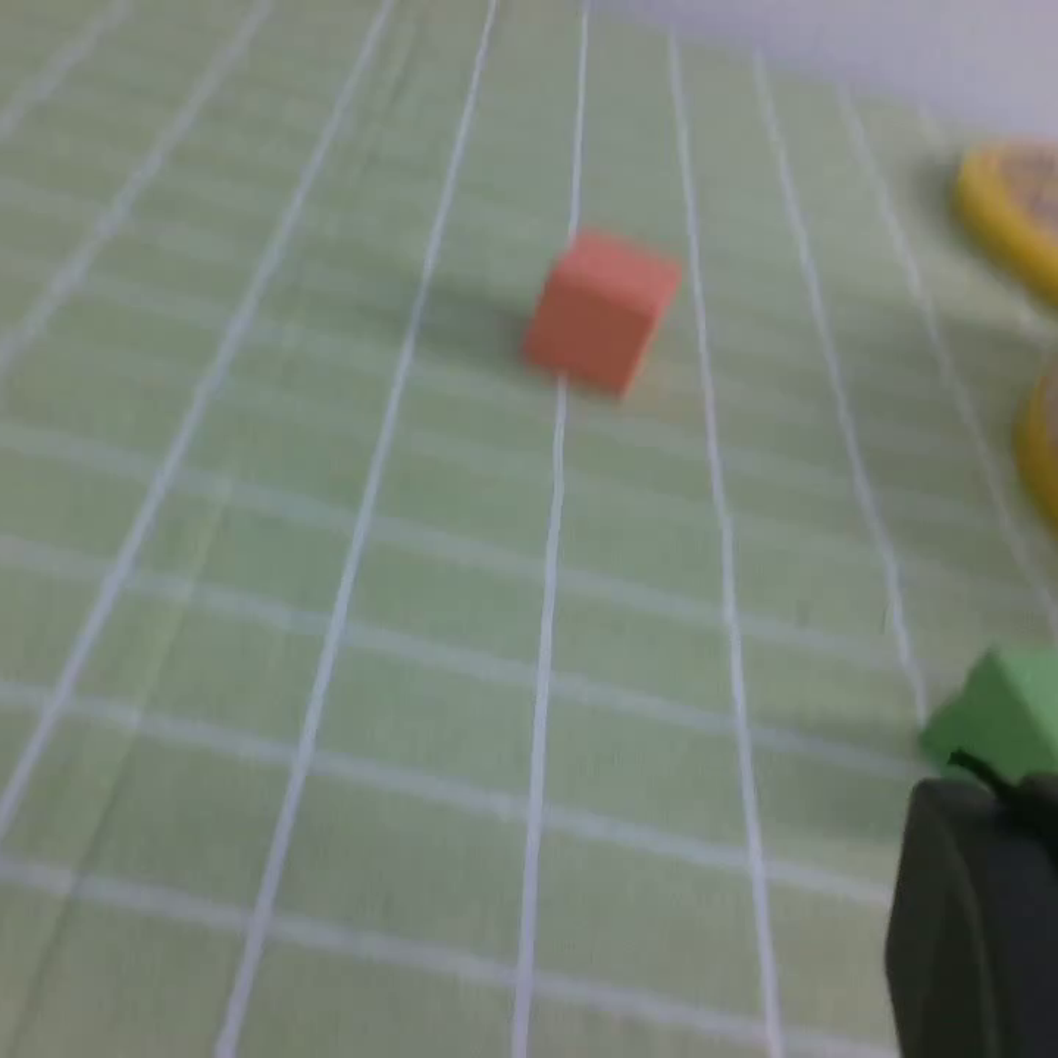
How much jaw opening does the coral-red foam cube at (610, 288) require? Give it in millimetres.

Approx. 34 millimetres

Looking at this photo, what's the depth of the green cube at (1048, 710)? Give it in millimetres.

Approx. 285 millimetres

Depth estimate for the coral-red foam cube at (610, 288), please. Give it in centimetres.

Approx. 38.1 centimetres

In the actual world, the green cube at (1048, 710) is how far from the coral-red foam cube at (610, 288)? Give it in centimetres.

Approx. 16.8 centimetres

